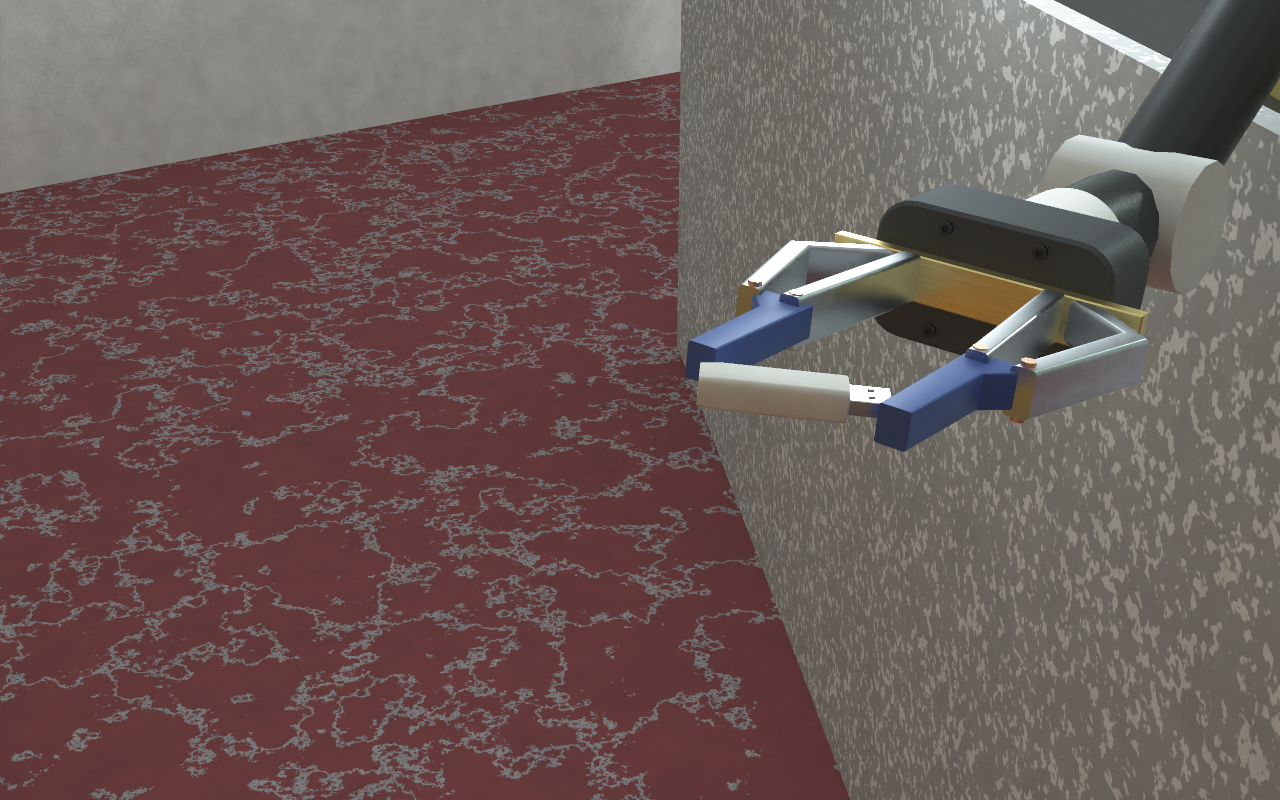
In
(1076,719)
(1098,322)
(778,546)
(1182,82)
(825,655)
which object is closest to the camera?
(1098,322)

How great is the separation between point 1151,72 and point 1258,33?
0.644 feet

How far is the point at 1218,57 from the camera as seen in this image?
64.1 centimetres

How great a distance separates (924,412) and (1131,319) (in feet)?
0.38

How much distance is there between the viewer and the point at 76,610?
1937 millimetres

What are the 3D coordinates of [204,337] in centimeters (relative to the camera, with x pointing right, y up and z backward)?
(-77.4, 11.1, -274.7)

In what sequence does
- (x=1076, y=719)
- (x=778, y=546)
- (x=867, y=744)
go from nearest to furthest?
(x=1076, y=719)
(x=867, y=744)
(x=778, y=546)

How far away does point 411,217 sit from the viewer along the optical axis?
336.8 cm

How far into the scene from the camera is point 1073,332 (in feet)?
1.65

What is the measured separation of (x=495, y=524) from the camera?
213.7 centimetres

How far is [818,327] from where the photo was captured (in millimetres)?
491

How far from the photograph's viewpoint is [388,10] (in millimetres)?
3976

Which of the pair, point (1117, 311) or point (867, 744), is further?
point (867, 744)

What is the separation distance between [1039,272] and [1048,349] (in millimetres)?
26

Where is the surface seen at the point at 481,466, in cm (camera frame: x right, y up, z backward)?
(-23.5, -9.9, -229.5)

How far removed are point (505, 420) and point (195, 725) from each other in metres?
0.84

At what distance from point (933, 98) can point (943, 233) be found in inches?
28.47

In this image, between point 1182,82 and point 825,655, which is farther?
point 825,655

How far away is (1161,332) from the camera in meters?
0.84

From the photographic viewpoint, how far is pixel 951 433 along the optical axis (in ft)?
3.98

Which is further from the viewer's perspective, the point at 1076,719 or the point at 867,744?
the point at 867,744

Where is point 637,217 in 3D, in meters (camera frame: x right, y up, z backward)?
(-0.005, 0.398, -3.371)

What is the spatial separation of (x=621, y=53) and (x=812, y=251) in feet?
13.35
